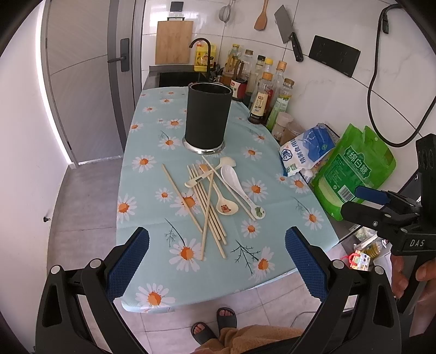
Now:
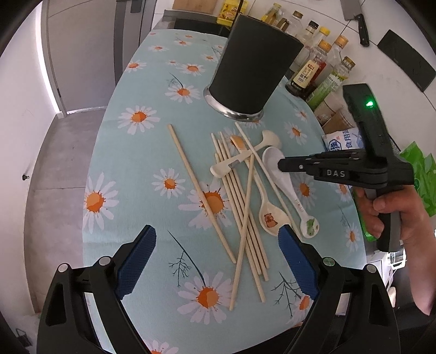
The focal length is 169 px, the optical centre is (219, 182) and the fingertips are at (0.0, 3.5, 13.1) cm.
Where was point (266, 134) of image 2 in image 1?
[222, 159]
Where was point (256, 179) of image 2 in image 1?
[214, 186]
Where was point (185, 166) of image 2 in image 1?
[172, 185]
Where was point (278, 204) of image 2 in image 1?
[232, 199]
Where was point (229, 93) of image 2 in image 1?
[195, 139]
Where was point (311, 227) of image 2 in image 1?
[259, 212]
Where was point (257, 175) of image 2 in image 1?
[215, 184]
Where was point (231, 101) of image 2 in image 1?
[198, 143]
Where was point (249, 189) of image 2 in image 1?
[210, 192]
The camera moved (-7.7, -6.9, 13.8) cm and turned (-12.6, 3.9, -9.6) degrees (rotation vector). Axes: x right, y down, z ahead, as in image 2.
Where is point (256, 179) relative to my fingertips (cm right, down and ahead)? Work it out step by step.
In image 1: (214, 186)
Lens distortion: small
With the camera's turn undone = (214, 186) rotated by (12.6, -3.9, 9.6) degrees = (205, 147)
Parallax in x = 205 - 256 = -51 px
Pixels from centre = 205 - 219 = -14 px
Depth = (focal length × move right - pixels from centre × move ahead) / parallax = (169 × (-7.7) - (-14) × 13.8) / (-51) = (-1301.3 - (-193.2)) / (-51) = -1108.1 / (-51) = 21.7 cm
Right of the camera ≈ 4.9 cm
Down from the camera ≈ -0.3 cm
Offset = (right, down, depth) - fingertips = (4.9, -0.3, 21.7) - (0.0, 3.5, 13.1) = (4.9, -3.8, 8.6) cm
Is that point where the fingertips would close? no
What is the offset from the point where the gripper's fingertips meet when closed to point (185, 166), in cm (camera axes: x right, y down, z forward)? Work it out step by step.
In image 1: (172, 185)
Lens distortion: small
With the camera's turn undone = (172, 185) rotated by (12.6, -3.9, 9.6) degrees = (161, 138)
Parallax in y = 138 - 166 = -28 px
Pixels from centre = 138 - 182 = -44 px
Depth = (focal length × move down - pixels from centre × move ahead) / parallax = (169 × (-6.9) - (-44) × 13.8) / (-28) = (-1166.1 - (-607.2)) / (-28) = -558.9 / (-28) = 20.0 cm
Right of the camera = (x - centre x) × depth / focal length = (185 - 219) × 20.0 / 169 = -4.0 cm
Down from the camera = (y - centre y) × depth / focal length = (166 - 182) × 20.0 / 169 = -1.9 cm
Offset = (right, down, depth) - fingertips = (-4.0, -1.9, 20.0) - (0.0, 3.5, 13.1) = (-4.0, -5.4, 6.9) cm
Is that point where the fingertips would close? no
